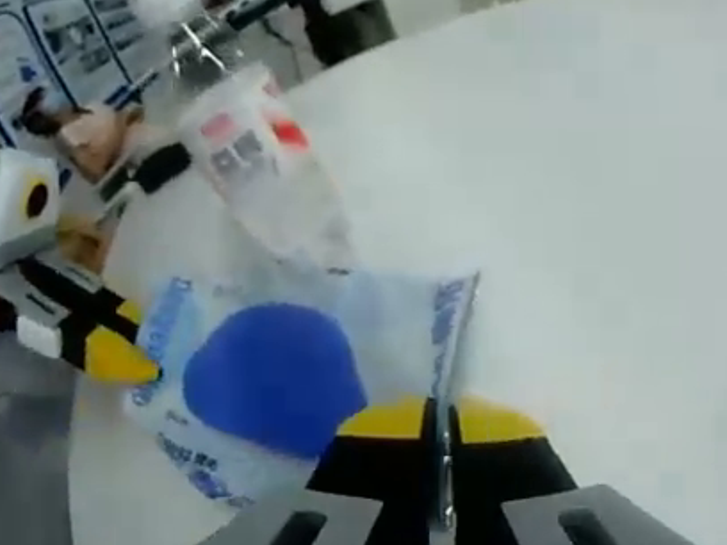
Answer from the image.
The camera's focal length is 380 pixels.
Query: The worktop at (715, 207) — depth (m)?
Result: around 0.131 meters
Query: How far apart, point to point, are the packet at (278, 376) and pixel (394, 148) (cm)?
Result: around 18.4 centimeters
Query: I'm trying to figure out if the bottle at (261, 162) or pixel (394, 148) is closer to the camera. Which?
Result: the bottle at (261, 162)
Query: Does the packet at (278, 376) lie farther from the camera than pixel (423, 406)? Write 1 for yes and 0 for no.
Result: 1
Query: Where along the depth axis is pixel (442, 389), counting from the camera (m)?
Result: around 0.132 meters
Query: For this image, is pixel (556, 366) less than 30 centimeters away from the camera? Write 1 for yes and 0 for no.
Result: 1
